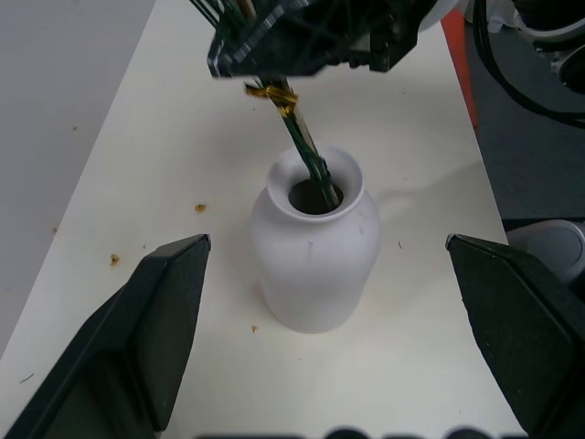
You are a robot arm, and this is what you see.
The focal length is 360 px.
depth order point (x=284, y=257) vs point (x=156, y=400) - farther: Point (x=284, y=257)
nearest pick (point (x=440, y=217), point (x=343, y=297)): Point (x=343, y=297)
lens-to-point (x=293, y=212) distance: 16cm
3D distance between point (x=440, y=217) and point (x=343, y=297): 14cm
